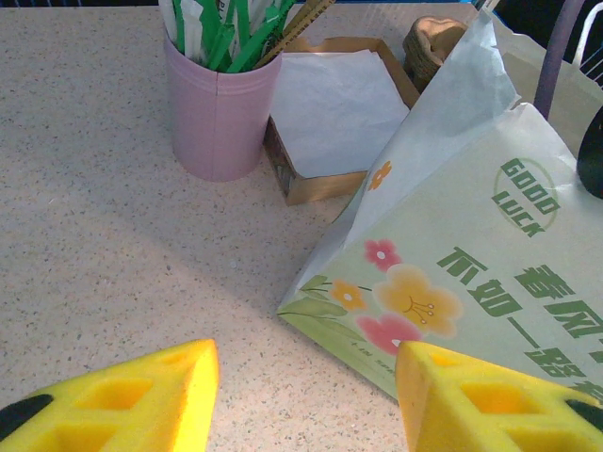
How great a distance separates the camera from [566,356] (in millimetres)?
189

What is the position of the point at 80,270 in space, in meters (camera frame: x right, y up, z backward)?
(-0.209, -0.043, -0.344)

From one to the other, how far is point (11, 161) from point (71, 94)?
10.7 cm

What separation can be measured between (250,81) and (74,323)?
262 mm

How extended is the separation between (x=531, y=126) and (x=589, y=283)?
0.250ft

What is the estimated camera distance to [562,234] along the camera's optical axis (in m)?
0.158

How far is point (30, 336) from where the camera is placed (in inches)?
12.21

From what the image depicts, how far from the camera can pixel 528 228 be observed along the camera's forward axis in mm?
165

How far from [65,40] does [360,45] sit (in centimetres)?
39.5

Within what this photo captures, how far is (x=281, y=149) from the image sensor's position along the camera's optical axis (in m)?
0.404

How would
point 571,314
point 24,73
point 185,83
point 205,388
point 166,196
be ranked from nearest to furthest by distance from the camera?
point 205,388
point 571,314
point 185,83
point 166,196
point 24,73

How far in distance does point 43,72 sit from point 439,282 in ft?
1.634

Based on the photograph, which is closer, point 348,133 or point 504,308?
point 504,308

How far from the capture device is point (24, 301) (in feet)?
1.052

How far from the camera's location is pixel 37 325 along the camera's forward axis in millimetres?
315

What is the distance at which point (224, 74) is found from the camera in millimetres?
290

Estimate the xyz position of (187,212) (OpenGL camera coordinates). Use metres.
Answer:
(-0.123, 0.014, -0.397)

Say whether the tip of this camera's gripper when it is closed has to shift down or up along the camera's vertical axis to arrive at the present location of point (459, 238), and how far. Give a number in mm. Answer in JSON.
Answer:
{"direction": "up", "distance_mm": 27}

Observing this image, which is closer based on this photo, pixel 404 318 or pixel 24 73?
pixel 404 318

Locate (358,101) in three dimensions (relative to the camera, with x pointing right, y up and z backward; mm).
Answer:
(77, 168, -494)

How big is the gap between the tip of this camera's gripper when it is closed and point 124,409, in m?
0.042

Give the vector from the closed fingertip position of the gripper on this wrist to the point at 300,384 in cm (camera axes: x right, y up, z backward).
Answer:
(-0.3, -11.5, -25.0)

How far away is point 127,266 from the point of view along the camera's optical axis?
14.00 inches

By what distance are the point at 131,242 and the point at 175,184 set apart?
0.082 m

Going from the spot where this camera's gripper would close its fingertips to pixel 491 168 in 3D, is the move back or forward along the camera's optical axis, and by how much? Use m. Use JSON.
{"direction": "forward", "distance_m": 0.066}

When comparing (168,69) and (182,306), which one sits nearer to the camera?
(168,69)

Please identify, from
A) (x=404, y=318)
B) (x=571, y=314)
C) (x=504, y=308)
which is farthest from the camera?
(x=404, y=318)
